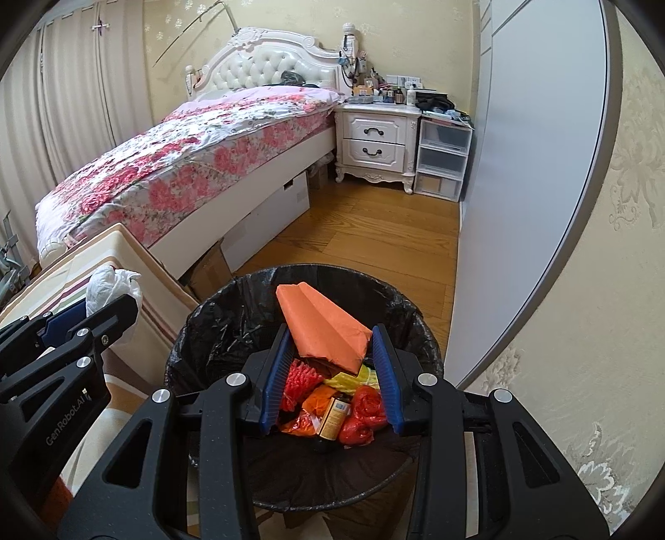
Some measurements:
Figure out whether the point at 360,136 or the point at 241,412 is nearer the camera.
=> The point at 241,412
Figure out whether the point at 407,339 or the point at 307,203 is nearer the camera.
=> The point at 407,339
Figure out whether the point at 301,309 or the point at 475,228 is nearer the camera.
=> The point at 301,309
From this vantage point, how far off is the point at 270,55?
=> 151 centimetres
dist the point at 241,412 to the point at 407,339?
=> 23 centimetres
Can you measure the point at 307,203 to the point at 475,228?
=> 93 centimetres
